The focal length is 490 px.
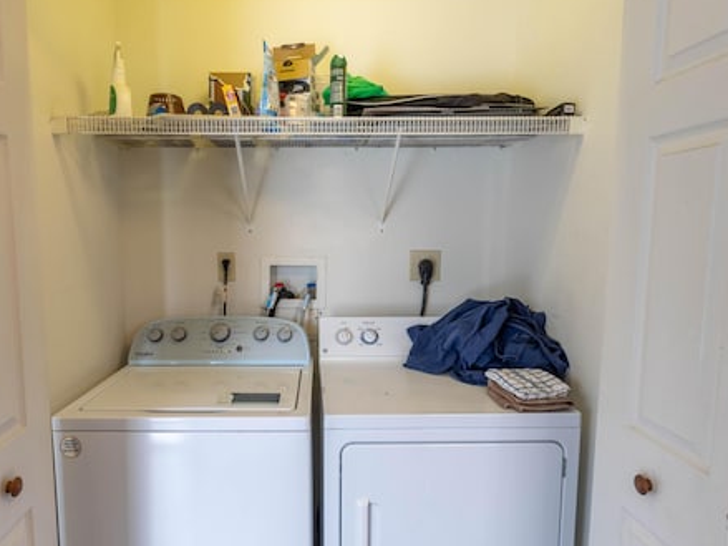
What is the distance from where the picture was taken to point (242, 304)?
6.91 ft

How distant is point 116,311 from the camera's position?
76.5 inches

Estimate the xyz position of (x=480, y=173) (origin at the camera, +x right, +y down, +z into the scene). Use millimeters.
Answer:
(491, -427, 2184)

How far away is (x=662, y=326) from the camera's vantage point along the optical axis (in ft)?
3.38

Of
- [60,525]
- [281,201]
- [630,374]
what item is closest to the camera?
[630,374]

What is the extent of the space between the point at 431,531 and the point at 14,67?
1609 mm

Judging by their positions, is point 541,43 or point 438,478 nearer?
point 438,478

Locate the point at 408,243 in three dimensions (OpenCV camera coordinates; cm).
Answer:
(19, -13, 218)

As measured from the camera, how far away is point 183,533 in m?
1.38

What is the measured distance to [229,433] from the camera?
1.38 meters

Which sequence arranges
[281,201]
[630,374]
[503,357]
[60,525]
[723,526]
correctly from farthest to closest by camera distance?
[281,201], [503,357], [60,525], [630,374], [723,526]

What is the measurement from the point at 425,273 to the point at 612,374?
3.44 feet

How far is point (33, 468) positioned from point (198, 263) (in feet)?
3.81

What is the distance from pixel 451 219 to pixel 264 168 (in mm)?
845

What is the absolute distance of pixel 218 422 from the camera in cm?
138

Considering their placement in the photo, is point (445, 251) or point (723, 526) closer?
point (723, 526)

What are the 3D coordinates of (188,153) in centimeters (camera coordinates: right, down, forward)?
(-76, -51, 205)

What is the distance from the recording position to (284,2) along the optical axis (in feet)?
6.64

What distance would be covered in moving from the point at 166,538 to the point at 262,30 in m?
1.92

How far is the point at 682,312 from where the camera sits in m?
0.98

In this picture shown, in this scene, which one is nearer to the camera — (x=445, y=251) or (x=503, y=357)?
(x=503, y=357)

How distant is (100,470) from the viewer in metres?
1.35

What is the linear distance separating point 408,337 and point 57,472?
4.34 ft
